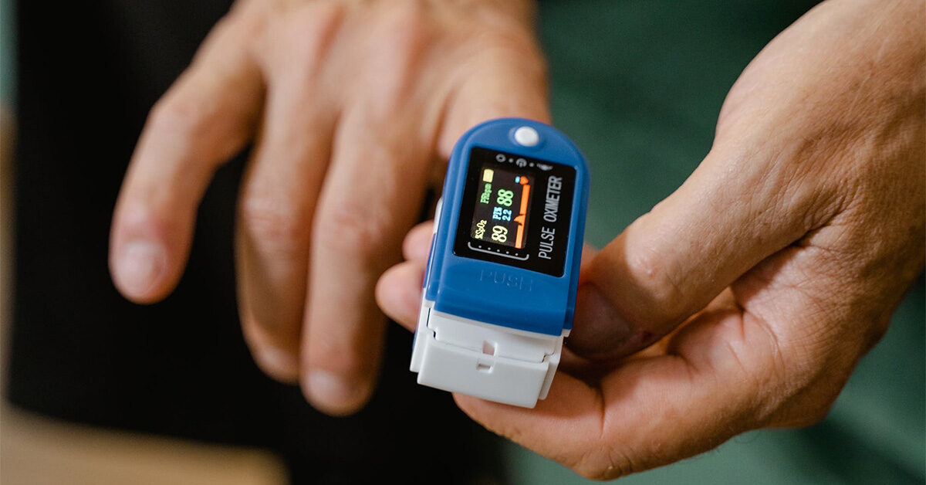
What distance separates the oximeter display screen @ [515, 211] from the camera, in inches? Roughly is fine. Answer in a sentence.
Relative to the camera, the oximeter display screen @ [515, 211] sits at a depth of 10 in.
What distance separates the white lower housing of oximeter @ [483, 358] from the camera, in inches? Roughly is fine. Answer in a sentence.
Relative to the camera, the white lower housing of oximeter @ [483, 358] sits at a depth of 10 in.
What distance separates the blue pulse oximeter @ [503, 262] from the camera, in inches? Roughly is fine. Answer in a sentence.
Relative to the camera, the blue pulse oximeter @ [503, 262] sits at a depth of 10 in.
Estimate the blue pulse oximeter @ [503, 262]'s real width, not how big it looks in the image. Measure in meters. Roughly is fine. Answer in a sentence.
Side to side, the width of the blue pulse oximeter @ [503, 262] is about 0.03 m.
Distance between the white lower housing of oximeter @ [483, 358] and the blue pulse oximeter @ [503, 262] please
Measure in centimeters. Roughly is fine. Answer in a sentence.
From the white lower housing of oximeter @ [483, 358] to the blue pulse oximeter @ [503, 262] it is 2 cm.
